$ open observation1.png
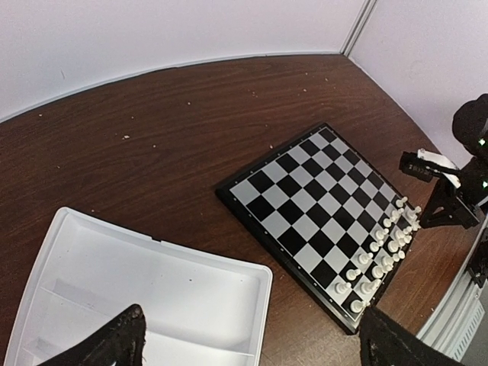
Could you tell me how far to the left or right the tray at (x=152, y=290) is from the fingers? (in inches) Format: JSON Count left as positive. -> {"left_in": 4.8}
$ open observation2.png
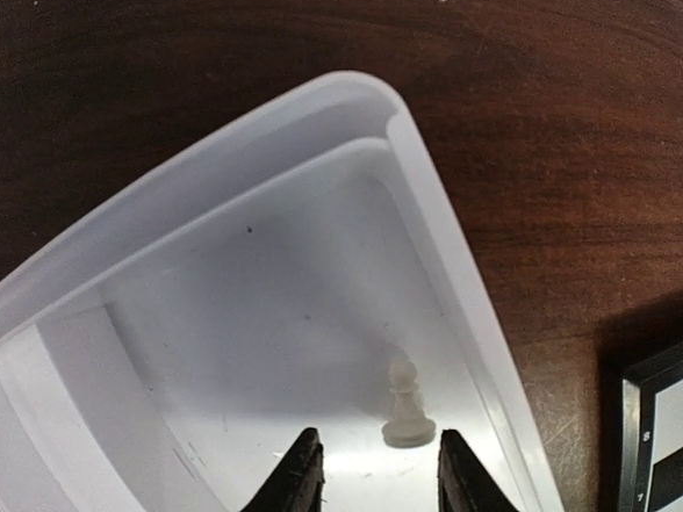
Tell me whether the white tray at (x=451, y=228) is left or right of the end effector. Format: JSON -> {"result": "right"}
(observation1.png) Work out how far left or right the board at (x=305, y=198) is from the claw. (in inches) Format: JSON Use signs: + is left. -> {"left_in": -3.1}
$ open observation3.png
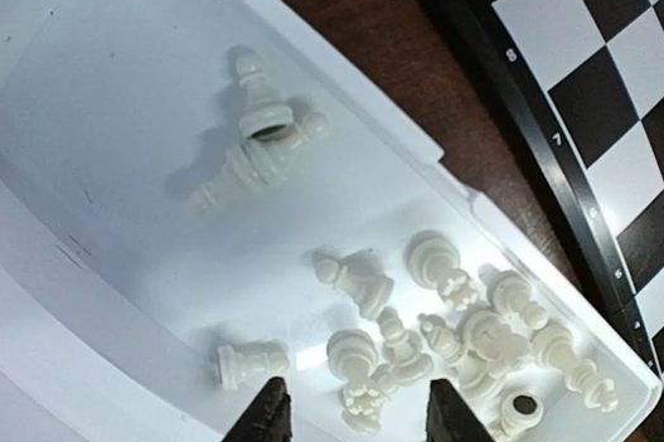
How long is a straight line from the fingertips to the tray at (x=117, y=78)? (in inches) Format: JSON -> {"result_in": 4.6}
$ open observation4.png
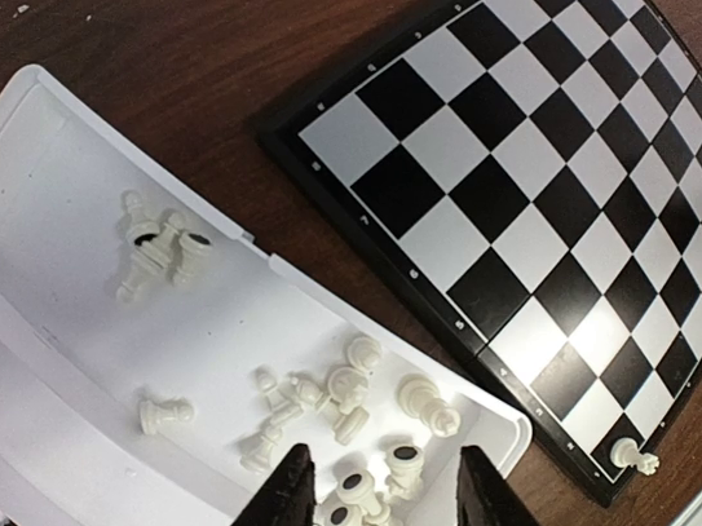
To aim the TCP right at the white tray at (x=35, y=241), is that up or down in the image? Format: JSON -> {"result": "up"}
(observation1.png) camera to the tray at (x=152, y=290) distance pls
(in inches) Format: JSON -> {"result_in": 11.0}
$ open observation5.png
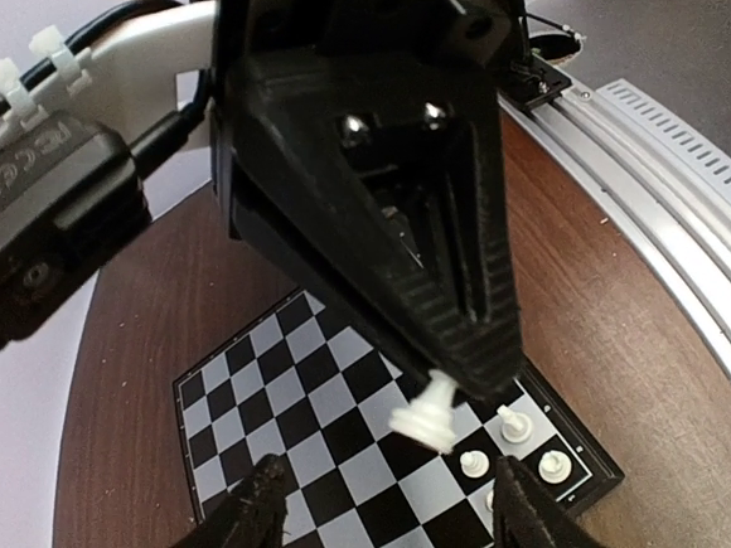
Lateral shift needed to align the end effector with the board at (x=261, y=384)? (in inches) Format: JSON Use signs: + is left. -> {"left_in": 4.1}
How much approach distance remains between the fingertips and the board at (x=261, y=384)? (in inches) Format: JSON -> {"result_in": 7.5}
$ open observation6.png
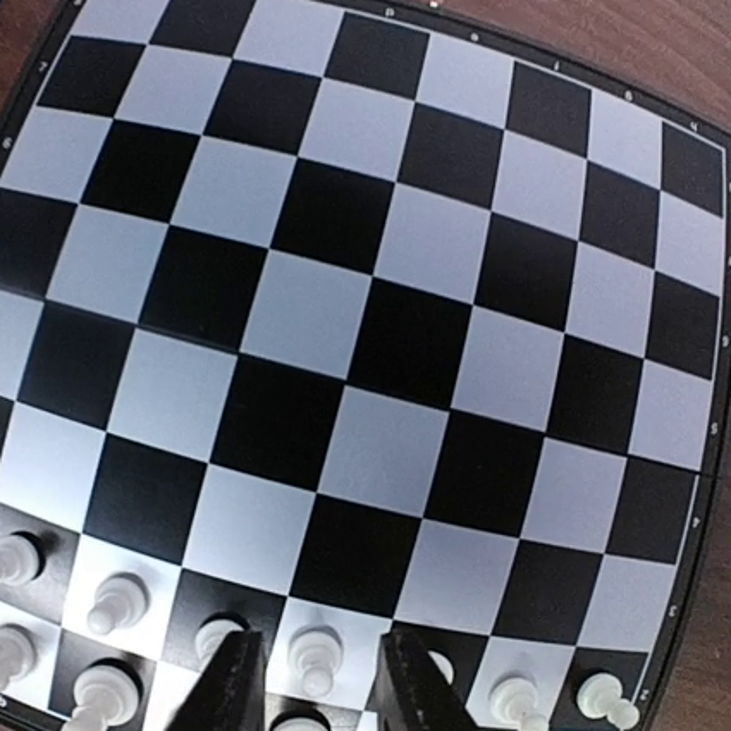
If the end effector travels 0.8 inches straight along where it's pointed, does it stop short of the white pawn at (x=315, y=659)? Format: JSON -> {"result": true}
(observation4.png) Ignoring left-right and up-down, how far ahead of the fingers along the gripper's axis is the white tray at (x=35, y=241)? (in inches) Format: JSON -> {"result_in": 3.5}
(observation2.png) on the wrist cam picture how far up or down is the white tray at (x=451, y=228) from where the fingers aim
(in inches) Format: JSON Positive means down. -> {"down_in": -2.4}
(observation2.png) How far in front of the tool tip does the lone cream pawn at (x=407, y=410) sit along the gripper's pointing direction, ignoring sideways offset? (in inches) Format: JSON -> {"result_in": 0.7}
